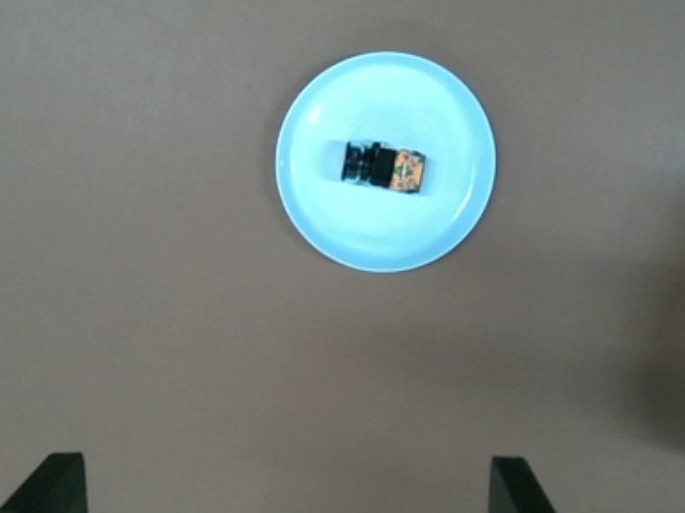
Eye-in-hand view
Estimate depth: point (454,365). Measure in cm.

62.8 cm.

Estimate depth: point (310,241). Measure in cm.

59.0 cm.

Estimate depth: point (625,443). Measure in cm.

64.2 cm.

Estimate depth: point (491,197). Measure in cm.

60.3 cm.

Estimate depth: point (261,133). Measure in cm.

59.2 cm.

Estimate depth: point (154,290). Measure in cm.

61.4 cm.

